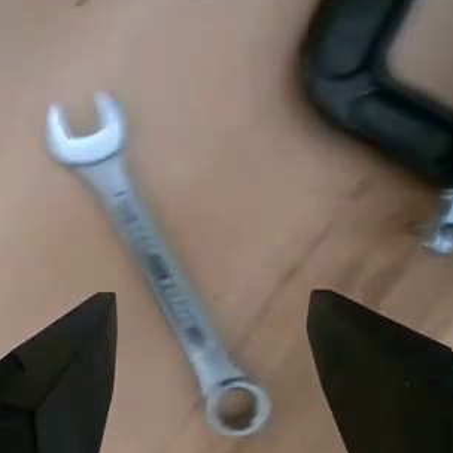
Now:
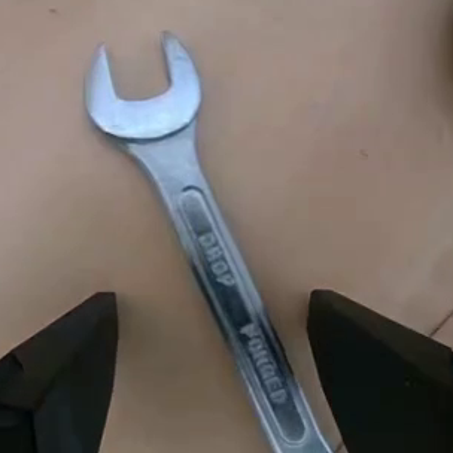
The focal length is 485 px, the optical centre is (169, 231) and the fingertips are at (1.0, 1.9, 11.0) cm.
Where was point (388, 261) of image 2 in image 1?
[257, 229]
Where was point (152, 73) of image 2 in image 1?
[90, 118]
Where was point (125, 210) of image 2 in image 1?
[78, 212]
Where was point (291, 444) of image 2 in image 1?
[199, 351]
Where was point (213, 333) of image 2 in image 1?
[141, 286]
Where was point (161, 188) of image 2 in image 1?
[101, 196]
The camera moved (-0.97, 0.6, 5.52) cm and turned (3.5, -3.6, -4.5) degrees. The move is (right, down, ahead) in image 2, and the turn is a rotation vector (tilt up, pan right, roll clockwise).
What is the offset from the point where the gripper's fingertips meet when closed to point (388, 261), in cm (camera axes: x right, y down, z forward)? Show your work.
In image 1: (257, 229)
Lens distortion: small
With the camera's turn undone = (257, 229) rotated by (-3.5, 3.6, 4.5) degrees = (288, 267)
Shift in x = 288 − 388 = -100 px
Pixels from centre = 288 − 169 = 119 px
Depth = (focal length × move right − pixels from centre × move ahead) ÷ shift = (485 × (-0.97) − 119 × 5.52) ÷ (-100) = (-470.45 − 656.88) ÷ (-100) = -1127.33 ÷ (-100) = 11.3 cm
Right of the camera = (x − centre x) × depth ÷ focal length = (388 − 169) × 11.3 ÷ 485 = 5.1 cm
Down from the camera = (y − centre y) × depth ÷ focal length = (261 − 231) × 11.3 ÷ 485 = 0.7 cm
Offset = (right, down, depth) − fingertips = (5.1, 0.7, 11.3) − (1.0, 1.9, 11.0) = (4.1, -1.2, 0.3) cm
Between the fingers? maybe
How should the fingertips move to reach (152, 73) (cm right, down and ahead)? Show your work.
In image 1: (90, 118)
Lens distortion: small
With the camera's turn undone = (90, 118) rotated by (-3.5, 3.6, 4.5) degrees = (130, 145)
Shift in y = 145 − 73 = 72 px
Pixels from centre = 145 − 231 = -86 px
Depth = (focal length × move down − pixels from centre × move ahead) ÷ shift = (485 × 0.6 − (-86) × 5.52) ÷ 72 = (291 − (-474.72)) ÷ 72 = 765.72 ÷ 72 = 10.6 cm
Right of the camera = (x − centre x) × depth ÷ focal length = (152 − 169) × 10.6 ÷ 485 = -0.4 cm
Down from the camera = (y − centre y) × depth ÷ focal length = (73 − 231) × 10.6 ÷ 485 = -3.5 cm
Offset = (right, down, depth) − fingertips = (-0.4, -3.5, 10.6) − (1.0, 1.9, 11.0) = (-1.4, -5.4, -0.4) cm
Between the fingers? no
